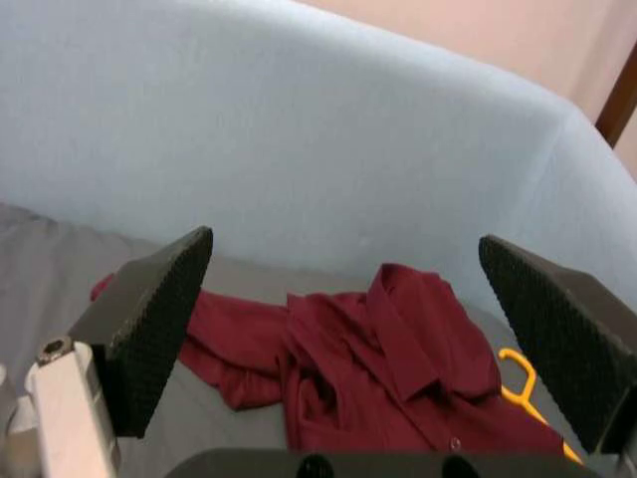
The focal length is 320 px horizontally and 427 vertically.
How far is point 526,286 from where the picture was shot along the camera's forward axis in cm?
9.8

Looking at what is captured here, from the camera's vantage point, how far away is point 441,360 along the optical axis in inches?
17.02

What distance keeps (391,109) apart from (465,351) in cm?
35.2

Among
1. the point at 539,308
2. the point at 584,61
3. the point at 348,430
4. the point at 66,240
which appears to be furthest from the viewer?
the point at 584,61

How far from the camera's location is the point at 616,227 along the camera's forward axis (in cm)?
52.4

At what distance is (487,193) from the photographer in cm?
68.0

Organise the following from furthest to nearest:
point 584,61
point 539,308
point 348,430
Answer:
point 584,61 → point 348,430 → point 539,308

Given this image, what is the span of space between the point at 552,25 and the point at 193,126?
784 millimetres

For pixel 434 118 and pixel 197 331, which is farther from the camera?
pixel 434 118

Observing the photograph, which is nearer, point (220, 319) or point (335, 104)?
point (220, 319)

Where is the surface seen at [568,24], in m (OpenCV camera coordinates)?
(0.557, -0.357, 0.703)

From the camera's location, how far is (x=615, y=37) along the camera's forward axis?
719 millimetres

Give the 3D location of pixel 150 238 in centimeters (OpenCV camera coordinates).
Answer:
(-34.0, -0.4, 65.9)

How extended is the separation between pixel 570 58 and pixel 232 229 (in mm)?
816

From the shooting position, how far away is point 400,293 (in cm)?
48.6

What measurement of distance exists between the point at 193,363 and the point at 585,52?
0.943m

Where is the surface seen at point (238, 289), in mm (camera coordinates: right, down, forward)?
(-134, 63, 555)

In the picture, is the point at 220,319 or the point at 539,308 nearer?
the point at 539,308

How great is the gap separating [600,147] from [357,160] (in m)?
0.451

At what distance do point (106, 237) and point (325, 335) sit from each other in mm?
411

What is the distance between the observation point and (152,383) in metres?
0.084

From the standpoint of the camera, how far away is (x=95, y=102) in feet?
1.892

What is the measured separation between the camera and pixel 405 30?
69.3 centimetres
